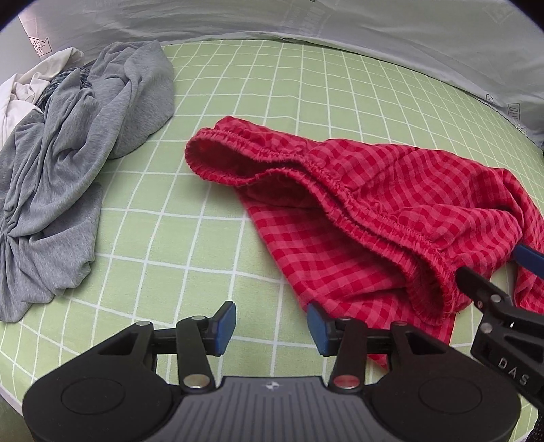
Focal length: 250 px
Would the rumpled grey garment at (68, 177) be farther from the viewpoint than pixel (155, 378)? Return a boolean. true
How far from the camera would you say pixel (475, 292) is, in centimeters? 12.4 cm
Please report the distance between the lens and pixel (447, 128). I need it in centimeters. 29.2 cm
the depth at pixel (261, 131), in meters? 0.204 m
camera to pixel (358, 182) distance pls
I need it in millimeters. 193 mm
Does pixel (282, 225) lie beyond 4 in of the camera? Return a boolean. true
